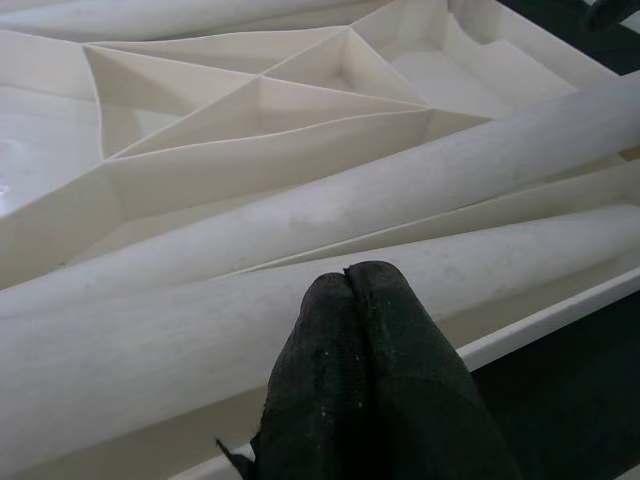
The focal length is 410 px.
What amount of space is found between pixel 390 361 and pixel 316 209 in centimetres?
9.6

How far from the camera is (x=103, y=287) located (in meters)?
0.131

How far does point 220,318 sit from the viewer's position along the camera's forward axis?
116 millimetres

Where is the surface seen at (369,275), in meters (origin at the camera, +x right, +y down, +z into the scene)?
(0.010, 0.008, 0.084)

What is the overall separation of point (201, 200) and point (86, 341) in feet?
0.289

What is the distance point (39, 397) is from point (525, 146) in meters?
0.189

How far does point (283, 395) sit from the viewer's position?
63 millimetres

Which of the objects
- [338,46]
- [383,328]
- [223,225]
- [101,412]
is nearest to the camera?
[383,328]

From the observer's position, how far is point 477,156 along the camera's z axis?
0.166 meters

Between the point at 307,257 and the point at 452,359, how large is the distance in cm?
9.0

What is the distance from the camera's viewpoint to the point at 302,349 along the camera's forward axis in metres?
0.068

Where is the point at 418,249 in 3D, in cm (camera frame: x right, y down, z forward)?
(3.7, 0.4, 15.0)

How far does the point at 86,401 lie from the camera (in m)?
0.105

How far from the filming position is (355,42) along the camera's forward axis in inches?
9.87

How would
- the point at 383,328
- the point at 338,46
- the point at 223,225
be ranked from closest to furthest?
the point at 383,328
the point at 223,225
the point at 338,46

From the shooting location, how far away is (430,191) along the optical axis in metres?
0.160

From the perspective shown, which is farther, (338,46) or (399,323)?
(338,46)

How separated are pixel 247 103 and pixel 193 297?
0.121 metres

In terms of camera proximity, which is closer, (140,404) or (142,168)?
(140,404)

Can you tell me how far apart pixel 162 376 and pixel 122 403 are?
0.012m

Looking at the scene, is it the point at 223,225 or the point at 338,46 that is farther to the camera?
the point at 338,46

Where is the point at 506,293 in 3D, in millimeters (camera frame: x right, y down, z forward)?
(72, 21, 155)

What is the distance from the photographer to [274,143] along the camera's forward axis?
18.2 cm
